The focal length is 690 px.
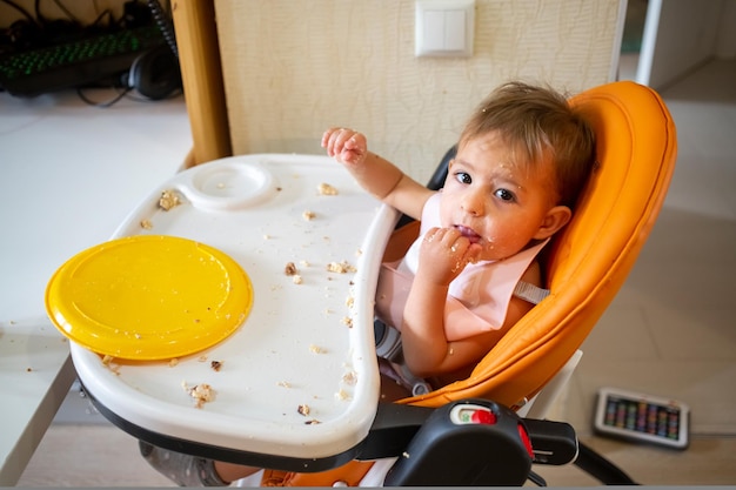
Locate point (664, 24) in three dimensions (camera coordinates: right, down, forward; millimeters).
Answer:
(1003, -747, 2344)

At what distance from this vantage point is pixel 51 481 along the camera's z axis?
1.26 m

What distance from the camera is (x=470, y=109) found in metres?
1.05

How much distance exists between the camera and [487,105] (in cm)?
81

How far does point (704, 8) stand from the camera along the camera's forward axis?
254 cm

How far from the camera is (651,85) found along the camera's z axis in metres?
2.49

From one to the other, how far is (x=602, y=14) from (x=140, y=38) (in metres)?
0.82

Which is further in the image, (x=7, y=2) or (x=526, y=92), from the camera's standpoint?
(x=7, y=2)

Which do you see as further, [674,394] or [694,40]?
[694,40]

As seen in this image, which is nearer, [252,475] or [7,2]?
[252,475]

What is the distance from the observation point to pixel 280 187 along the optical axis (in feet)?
3.07

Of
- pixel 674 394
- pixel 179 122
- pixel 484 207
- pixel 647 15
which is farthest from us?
pixel 647 15

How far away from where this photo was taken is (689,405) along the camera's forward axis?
4.62 feet

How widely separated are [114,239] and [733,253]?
5.29 ft

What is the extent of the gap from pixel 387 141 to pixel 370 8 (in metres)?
0.21

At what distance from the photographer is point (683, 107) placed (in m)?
2.43

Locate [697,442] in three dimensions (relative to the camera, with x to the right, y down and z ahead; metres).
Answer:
(0.64, 0.38, 1.34)

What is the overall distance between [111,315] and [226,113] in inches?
20.7

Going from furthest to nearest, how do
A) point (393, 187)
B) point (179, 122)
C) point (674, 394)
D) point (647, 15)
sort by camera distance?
point (647, 15) > point (674, 394) > point (179, 122) > point (393, 187)

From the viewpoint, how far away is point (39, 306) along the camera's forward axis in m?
0.77

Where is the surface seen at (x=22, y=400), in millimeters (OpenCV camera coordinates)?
(-329, 148, 662)

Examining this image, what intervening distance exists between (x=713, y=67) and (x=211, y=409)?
2717 millimetres

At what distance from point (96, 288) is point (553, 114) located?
0.52 metres
